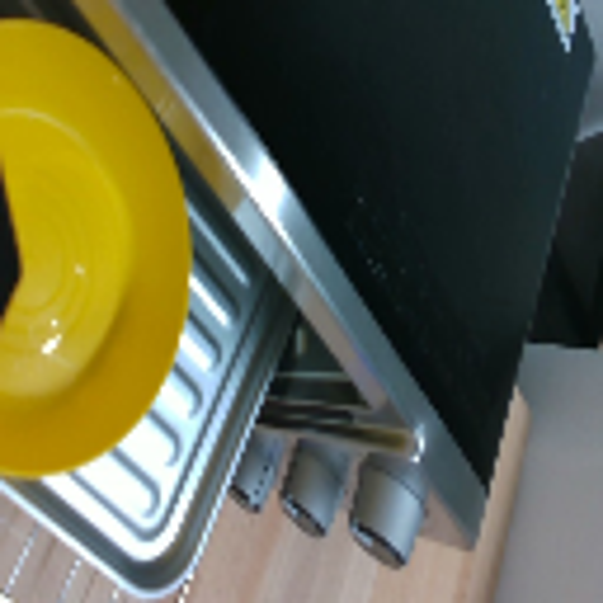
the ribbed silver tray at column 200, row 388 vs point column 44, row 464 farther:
the ribbed silver tray at column 200, row 388
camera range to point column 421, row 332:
10.0 inches
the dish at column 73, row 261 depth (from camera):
10.4 inches
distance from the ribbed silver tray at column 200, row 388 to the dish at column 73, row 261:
3.2 inches
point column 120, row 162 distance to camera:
10.3 inches
